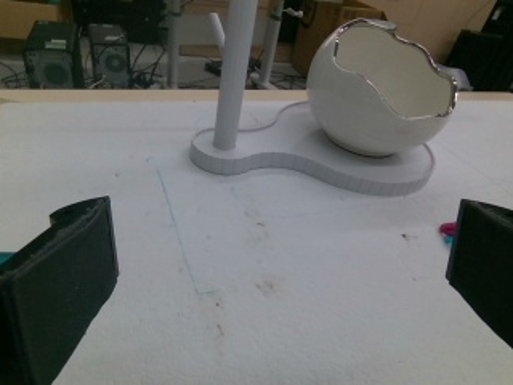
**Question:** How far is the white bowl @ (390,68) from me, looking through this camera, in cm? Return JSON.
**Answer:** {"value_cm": 35.9}

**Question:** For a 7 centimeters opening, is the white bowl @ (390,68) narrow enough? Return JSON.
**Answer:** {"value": false}

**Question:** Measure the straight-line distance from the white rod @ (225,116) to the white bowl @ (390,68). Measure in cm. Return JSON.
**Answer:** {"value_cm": 19.2}

